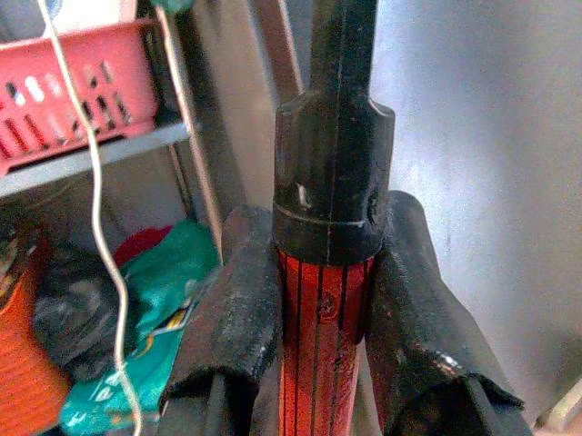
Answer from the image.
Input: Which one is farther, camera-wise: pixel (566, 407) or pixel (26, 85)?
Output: pixel (566, 407)
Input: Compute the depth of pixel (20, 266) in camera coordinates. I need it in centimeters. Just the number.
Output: 57.7
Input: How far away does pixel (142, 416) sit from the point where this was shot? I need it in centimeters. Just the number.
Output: 53.8
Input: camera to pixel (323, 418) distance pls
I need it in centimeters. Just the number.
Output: 9.5
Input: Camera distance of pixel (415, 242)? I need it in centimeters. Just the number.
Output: 7.5
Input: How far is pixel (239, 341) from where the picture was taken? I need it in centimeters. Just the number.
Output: 5.7
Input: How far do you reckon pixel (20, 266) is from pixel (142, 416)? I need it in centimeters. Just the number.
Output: 29.9
